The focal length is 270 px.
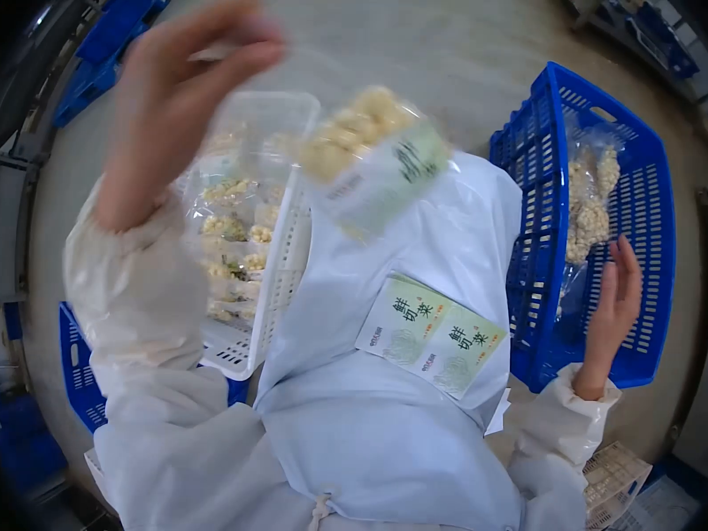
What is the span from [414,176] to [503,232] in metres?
0.15

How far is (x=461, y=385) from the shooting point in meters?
0.34

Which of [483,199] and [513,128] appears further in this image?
[513,128]

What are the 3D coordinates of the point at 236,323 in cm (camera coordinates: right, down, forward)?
(-34.8, 17.1, 73.9)

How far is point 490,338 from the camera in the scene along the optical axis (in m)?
0.31

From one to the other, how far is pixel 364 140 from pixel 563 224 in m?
0.37

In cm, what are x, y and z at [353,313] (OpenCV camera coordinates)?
(-0.1, 6.0, 33.7)

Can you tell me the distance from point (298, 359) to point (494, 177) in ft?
1.16

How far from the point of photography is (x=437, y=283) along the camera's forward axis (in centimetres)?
32.3

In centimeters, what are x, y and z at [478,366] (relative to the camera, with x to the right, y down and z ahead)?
(16.9, 13.8, 32.4)

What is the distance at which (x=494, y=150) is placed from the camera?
702mm

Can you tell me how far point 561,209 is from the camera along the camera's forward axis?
34.4 cm

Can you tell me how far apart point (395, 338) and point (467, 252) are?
153mm

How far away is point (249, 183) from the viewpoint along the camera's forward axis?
2.042 ft

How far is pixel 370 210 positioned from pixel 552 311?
13.65 inches

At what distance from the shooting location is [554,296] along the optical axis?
349mm

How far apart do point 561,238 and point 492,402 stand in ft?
0.94

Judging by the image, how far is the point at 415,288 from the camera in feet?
1.10

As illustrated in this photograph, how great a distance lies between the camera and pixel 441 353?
0.34m
